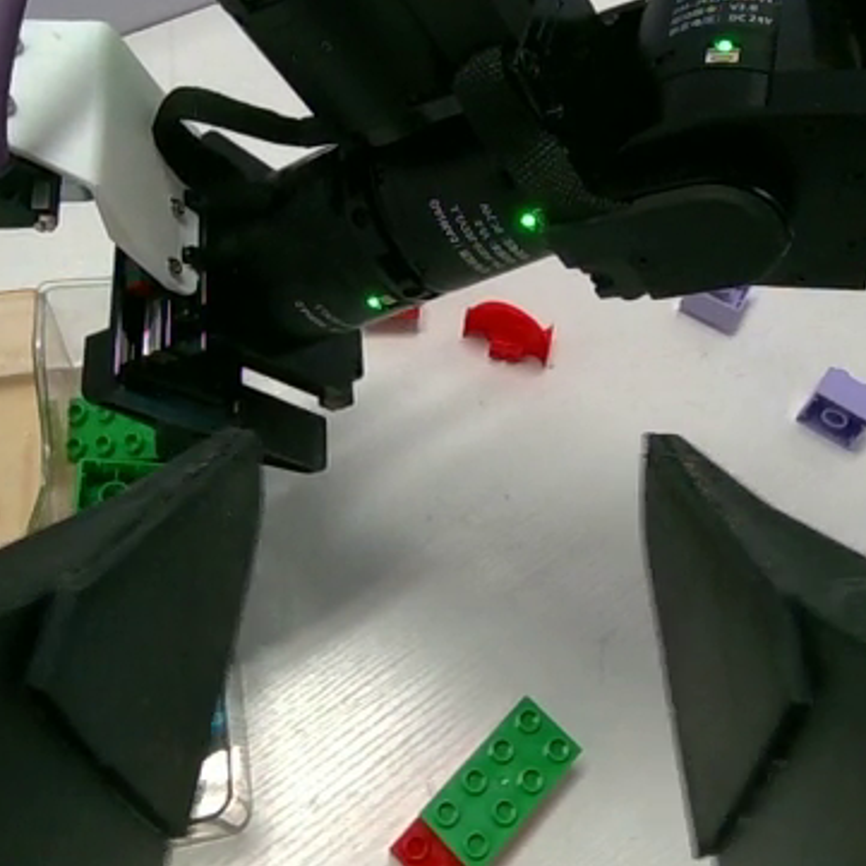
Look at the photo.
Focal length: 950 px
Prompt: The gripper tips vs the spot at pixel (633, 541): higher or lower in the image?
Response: The gripper tips are higher in the image.

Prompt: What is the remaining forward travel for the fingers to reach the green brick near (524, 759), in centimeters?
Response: Around 2.9 cm to go.

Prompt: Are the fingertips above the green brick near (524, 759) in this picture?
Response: Yes.

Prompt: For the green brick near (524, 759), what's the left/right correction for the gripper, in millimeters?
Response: Close to 22 mm to the right.

